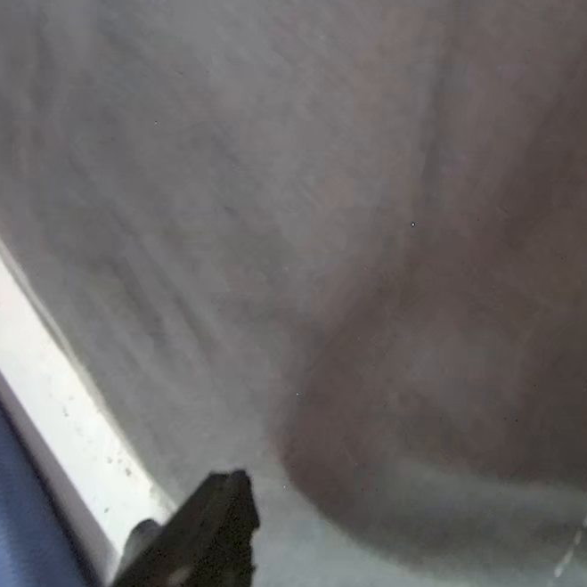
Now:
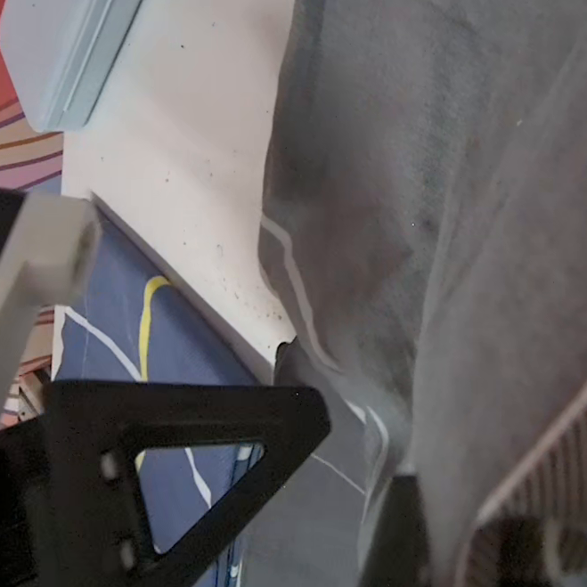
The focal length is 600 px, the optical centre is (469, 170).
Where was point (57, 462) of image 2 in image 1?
moved
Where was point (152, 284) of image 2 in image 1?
out of view
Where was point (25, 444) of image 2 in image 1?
moved
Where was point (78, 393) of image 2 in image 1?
moved
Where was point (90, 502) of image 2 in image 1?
moved
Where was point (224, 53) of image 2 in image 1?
hidden
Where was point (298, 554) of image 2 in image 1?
out of view
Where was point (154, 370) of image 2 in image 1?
out of view
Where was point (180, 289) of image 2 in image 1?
out of view
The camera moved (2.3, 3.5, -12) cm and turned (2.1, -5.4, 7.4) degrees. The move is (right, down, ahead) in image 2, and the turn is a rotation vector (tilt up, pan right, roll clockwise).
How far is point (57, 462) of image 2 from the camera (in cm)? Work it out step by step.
Match in image 1: it moved, so can't triangulate
Depth by eye ~ 16.6 cm
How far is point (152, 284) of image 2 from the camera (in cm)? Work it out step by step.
Match in image 1: out of view, so can't triangulate
Depth by eye ~ 36.2 cm
